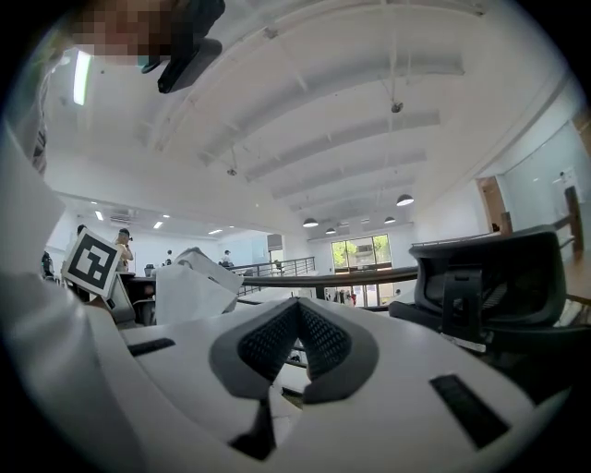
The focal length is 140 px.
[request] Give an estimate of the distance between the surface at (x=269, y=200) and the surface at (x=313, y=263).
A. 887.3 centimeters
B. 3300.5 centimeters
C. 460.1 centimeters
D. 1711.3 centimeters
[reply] C
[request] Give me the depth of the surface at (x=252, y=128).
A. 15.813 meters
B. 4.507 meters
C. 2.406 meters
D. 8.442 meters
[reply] C
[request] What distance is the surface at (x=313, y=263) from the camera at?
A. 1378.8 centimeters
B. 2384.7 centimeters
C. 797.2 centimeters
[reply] C
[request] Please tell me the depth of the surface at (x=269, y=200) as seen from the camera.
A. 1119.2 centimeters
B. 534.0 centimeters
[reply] B
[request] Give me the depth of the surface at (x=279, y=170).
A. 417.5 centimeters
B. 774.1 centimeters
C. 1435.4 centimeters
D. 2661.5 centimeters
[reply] A
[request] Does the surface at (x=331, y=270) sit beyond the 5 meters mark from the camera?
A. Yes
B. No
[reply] A
